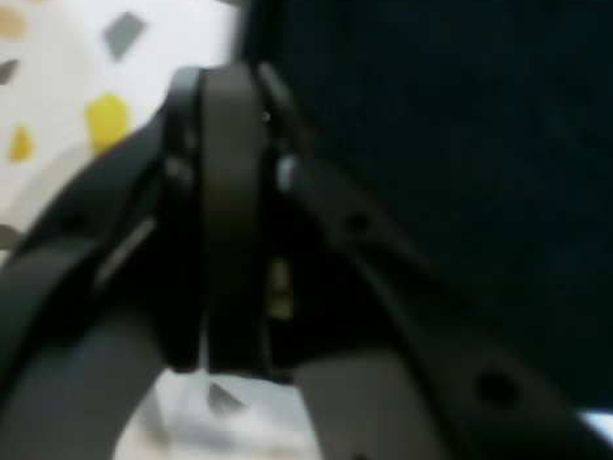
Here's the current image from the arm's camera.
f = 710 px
pixel column 504, row 164 farther than pixel column 335, row 224 by ... 3.2 inches
pixel column 405, row 401/pixel column 3, row 198 closer to camera ... pixel column 405, row 401
lens-to-pixel column 115, row 317 distance ... 3.3 inches
distance between pixel column 405, row 401 and pixel column 388, row 146 ... 4.0 inches
pixel column 388, row 146 depth from viewpoint ... 6.5 inches
pixel column 246, row 59 depth (from camera) ... 6.2 inches
